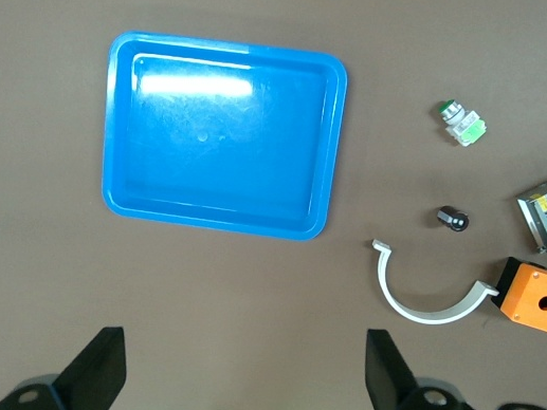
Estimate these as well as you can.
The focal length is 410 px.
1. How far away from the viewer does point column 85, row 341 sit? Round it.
Approximately 69 centimetres.
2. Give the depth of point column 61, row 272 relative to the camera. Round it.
Estimated at 66 centimetres.
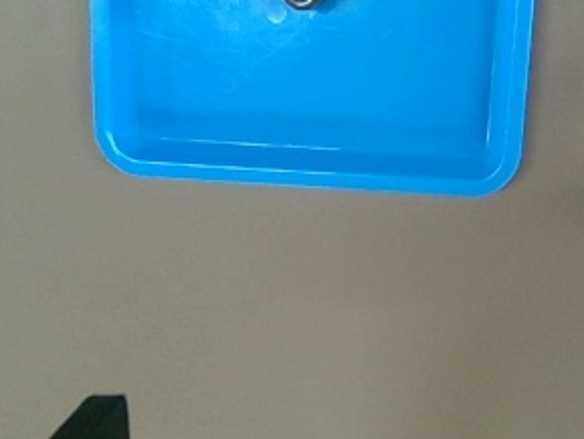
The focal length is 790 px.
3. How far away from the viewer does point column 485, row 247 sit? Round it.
Approximately 64 centimetres.
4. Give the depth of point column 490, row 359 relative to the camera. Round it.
Estimated at 67 centimetres.
